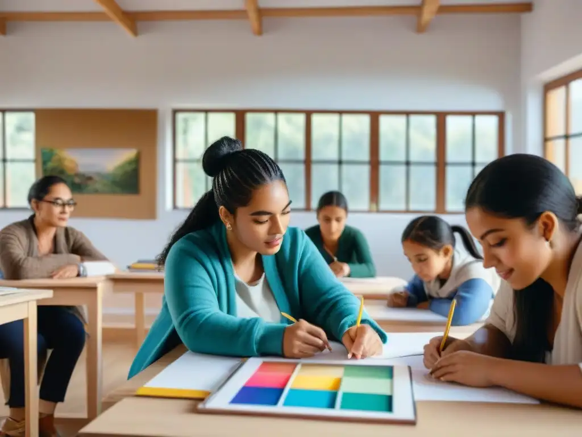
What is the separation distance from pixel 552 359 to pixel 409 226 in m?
1.29

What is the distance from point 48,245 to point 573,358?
119 inches

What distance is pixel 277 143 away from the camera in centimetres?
571

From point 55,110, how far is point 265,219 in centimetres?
497

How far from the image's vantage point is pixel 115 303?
5.61 meters

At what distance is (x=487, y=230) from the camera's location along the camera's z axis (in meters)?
0.99

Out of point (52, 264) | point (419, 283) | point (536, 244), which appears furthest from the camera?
point (52, 264)

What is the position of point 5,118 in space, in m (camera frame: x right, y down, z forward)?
(-2.94, -1.03, 5.84)

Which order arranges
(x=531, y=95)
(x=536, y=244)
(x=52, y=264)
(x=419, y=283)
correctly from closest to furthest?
(x=536, y=244), (x=419, y=283), (x=52, y=264), (x=531, y=95)

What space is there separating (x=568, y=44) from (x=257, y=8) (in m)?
2.65

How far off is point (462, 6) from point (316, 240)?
2.89 meters

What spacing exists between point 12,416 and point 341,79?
416cm

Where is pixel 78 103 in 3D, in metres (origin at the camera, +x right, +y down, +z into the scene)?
(-2.12, -1.15, 5.67)

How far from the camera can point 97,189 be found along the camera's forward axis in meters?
5.66

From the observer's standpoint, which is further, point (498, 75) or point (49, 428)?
point (498, 75)

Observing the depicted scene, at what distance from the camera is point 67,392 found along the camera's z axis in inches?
132

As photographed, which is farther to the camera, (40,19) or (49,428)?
(40,19)

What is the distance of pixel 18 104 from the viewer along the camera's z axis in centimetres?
571

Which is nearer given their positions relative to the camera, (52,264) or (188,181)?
(52,264)

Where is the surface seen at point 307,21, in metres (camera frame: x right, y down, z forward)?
(0.17, -1.93, 5.59)

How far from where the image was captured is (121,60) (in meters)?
5.66

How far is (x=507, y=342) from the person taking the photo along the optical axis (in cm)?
122

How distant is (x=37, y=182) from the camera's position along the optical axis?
10.7 feet
